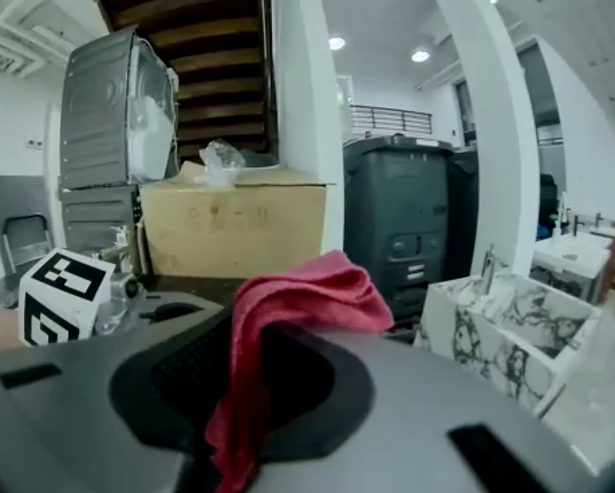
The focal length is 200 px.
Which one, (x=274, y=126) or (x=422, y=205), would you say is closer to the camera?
(x=422, y=205)

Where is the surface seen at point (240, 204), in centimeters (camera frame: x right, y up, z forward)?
(-16.1, 10.2, 46.5)

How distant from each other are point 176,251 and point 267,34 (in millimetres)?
1807

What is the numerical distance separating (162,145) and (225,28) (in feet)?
3.76

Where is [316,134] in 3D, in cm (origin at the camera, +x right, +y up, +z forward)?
(5.0, 39.8, 67.3)

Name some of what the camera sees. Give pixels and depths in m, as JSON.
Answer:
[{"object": "red cloth", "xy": [287, 315], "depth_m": 0.102}]

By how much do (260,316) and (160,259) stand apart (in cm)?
57.0

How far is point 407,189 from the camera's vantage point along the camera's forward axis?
895 millimetres

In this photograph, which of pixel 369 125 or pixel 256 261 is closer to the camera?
pixel 256 261

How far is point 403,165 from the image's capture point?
34.19 inches

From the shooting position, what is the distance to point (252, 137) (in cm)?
205.4

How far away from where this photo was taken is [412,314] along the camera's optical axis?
105.1 centimetres

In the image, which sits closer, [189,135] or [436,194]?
[436,194]

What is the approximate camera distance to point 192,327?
0.08 meters

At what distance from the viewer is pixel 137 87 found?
53.1 centimetres

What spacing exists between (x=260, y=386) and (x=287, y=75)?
1586 mm

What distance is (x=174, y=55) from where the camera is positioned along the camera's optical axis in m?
1.00

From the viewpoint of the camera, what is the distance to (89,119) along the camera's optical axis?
460 millimetres
